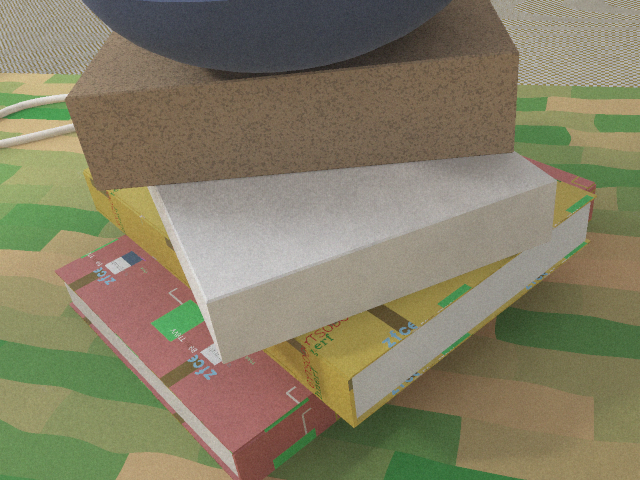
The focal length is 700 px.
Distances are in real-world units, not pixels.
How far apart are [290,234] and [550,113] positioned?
1.012 feet

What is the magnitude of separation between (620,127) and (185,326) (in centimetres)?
33.3

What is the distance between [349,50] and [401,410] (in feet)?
0.513

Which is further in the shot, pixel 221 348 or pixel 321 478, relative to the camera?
pixel 321 478

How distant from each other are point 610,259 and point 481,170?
121 mm

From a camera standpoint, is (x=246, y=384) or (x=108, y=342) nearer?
(x=246, y=384)

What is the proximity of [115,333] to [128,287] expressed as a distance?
0.034m

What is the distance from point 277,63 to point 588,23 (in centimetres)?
255.0

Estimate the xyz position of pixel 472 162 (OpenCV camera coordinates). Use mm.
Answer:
(67, -34, 307)

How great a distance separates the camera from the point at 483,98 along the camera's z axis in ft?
0.963

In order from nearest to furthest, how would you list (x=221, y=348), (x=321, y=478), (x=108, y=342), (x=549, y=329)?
(x=221, y=348)
(x=321, y=478)
(x=549, y=329)
(x=108, y=342)

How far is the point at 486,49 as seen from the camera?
28.6cm

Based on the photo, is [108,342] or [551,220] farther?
[108,342]

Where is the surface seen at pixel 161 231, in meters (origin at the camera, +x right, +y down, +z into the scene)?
(-0.080, -0.004, 0.352)

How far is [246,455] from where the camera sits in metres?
0.276

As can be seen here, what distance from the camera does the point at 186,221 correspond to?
0.969 feet

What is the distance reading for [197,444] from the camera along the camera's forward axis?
12.14 inches

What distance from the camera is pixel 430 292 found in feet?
0.955

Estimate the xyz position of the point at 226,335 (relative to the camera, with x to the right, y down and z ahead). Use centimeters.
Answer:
(-3.5, 3.6, 26.3)

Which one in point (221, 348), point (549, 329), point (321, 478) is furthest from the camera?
point (549, 329)

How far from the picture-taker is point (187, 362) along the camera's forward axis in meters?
0.314

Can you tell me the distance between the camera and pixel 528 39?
2.452 meters

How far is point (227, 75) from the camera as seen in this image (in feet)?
0.968
